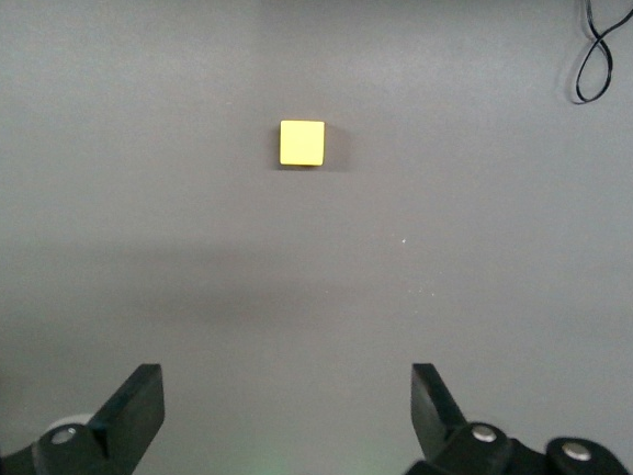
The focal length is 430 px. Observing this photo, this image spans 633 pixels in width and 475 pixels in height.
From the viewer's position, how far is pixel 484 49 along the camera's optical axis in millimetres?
502

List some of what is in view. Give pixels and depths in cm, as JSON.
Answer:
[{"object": "block", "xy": [302, 143], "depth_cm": 49.9}]

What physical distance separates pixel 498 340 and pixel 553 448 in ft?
1.742

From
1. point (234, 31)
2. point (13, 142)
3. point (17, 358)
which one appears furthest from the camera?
point (17, 358)

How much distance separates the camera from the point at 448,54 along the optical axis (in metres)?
0.504

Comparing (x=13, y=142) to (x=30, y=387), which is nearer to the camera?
(x=13, y=142)

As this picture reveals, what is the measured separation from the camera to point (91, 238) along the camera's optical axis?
56.9 centimetres

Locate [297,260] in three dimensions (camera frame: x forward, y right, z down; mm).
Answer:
(568, -25, 31)

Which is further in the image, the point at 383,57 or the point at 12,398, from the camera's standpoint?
the point at 12,398

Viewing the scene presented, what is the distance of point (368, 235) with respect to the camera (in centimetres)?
55.8

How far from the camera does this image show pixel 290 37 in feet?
1.658

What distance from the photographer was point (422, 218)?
1.808ft

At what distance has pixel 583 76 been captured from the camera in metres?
0.505

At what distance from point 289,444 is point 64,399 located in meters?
0.342

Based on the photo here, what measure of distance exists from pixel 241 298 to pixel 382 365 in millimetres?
217

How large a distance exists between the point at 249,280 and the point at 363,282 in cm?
15.4

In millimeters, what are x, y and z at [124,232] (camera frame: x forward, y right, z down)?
(566, -259, -7)

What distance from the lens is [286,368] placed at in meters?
0.604
